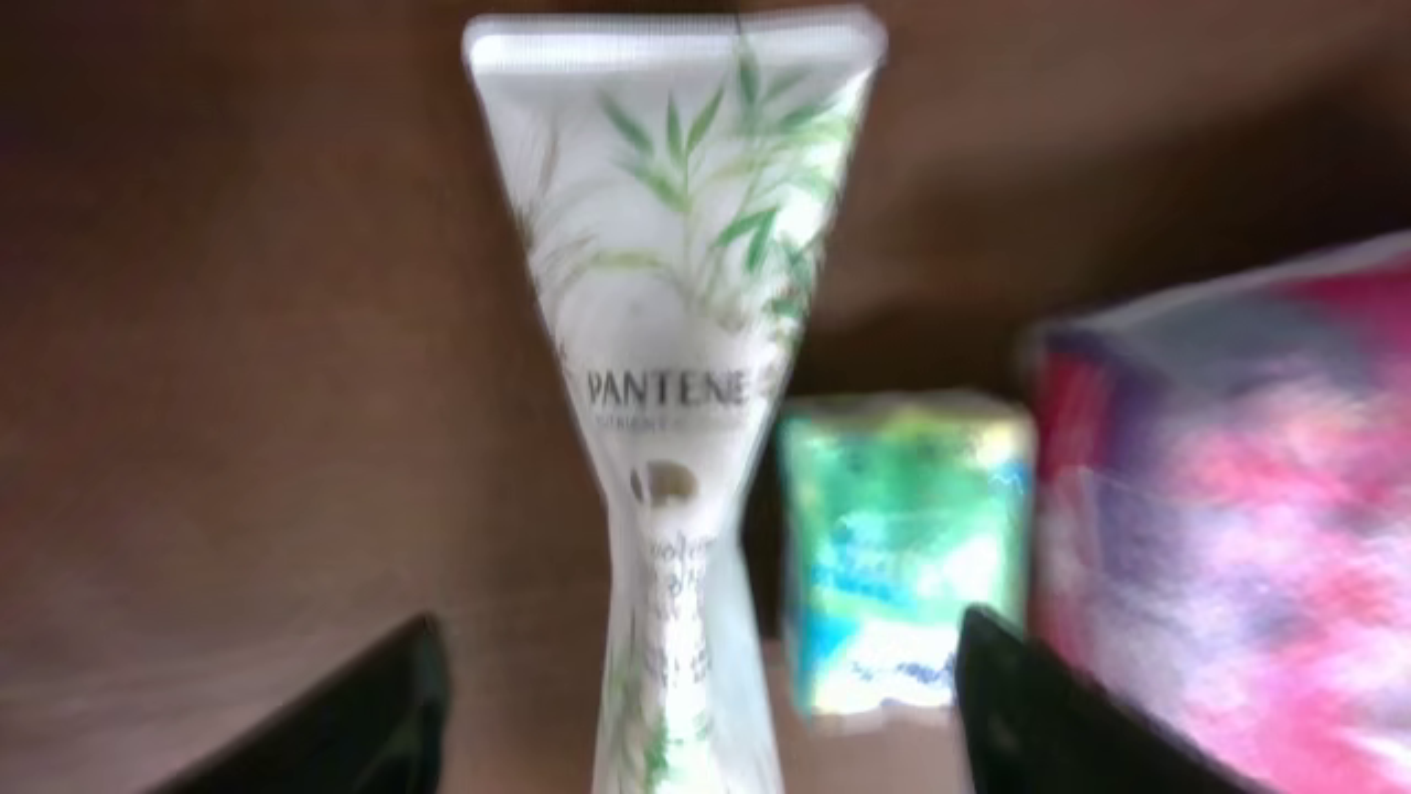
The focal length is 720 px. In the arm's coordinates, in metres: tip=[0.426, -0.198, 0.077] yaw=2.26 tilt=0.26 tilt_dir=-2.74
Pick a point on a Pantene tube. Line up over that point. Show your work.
Pantene tube: pixel (673, 120)
Spot straight below the gripper: (686, 531)
Error right in the picture ≈ -0.002 m
Error up in the picture ≈ 0.074 m
Picture right, in the arm's axes = (cos(yaw), sin(yaw)) = (cos(2.26), sin(2.26)) = (-0.636, 0.772)
Picture up, in the arm's axes = (-sin(yaw), cos(yaw)) = (-0.772, -0.636)
Move = error right · picture right + error up · picture up = -0.002 · (-0.636, 0.772) + 0.074 · (-0.772, -0.636) = (-0.056, -0.049) m
New position = tip + move = (0.426, -0.198) + (-0.056, -0.049) = (0.370, -0.247) m
Distance to move = √((-0.056)² + (-0.049)²) = 0.074 m
Lined up before the move (within 0.02 m)? 0.074 ≥ 0.02, so no
